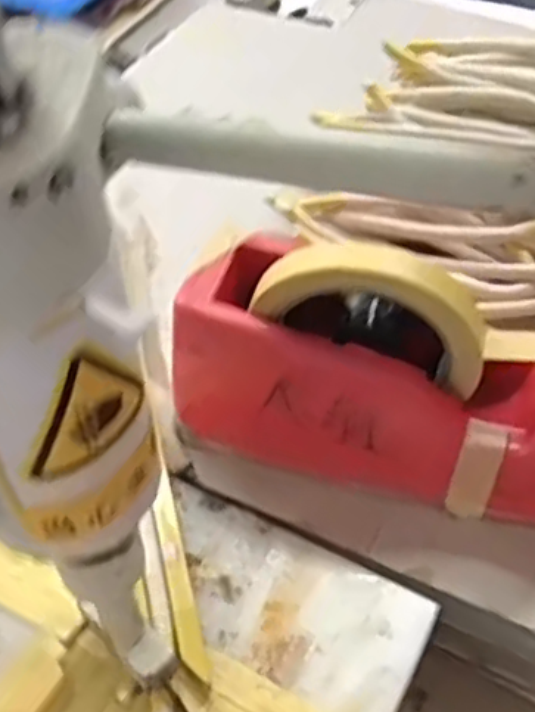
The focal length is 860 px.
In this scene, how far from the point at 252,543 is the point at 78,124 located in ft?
0.901

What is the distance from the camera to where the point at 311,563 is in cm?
40.4

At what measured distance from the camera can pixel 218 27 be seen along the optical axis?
2.441ft

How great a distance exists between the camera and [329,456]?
40.7 centimetres

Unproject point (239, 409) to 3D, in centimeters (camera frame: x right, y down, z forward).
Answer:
(-1.3, 2.5, 40.6)

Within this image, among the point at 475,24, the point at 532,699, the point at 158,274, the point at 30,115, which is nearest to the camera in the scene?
the point at 30,115

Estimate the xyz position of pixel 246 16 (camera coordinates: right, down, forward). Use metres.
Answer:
(-0.018, -0.300, 0.745)

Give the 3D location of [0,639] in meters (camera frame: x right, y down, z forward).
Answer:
(-0.117, 0.124, 0.384)

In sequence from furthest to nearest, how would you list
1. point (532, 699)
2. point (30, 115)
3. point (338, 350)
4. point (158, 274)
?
point (158, 274), point (532, 699), point (338, 350), point (30, 115)

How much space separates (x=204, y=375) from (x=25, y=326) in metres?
0.217

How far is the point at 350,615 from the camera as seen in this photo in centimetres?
38.7

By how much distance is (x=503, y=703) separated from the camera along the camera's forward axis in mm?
416

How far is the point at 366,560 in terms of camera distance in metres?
0.404

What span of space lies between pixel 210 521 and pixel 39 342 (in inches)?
9.47

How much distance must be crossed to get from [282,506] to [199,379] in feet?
0.244

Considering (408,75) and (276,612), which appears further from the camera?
(408,75)

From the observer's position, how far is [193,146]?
25.6 cm

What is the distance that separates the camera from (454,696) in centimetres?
42.0

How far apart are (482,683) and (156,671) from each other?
0.165 meters

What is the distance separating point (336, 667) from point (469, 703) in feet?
0.280

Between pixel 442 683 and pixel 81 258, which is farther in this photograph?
pixel 442 683

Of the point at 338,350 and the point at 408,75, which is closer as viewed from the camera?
the point at 338,350

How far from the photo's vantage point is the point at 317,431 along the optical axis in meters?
0.398
